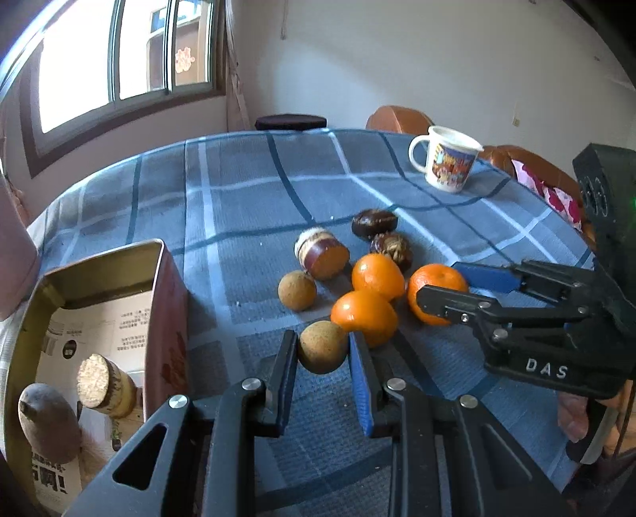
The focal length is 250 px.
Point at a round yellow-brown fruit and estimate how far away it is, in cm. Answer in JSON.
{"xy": [323, 348], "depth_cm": 10.7}
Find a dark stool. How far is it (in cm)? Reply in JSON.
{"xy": [286, 121], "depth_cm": 173.3}
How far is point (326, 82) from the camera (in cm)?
182.8
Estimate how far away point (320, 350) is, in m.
0.107
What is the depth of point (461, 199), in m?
0.345
